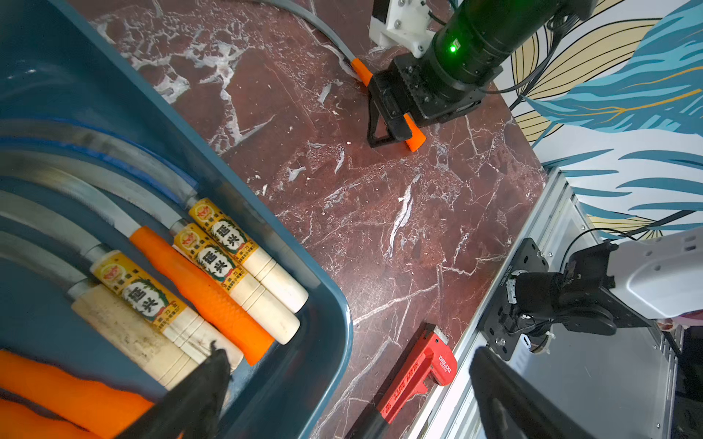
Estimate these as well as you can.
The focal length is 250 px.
- range to the blue tray at pixel <67, 77> (cm): 20.1
- claw alignment to the blue tray at pixel <67, 77> (cm): left: 23.2 and up: 9.5
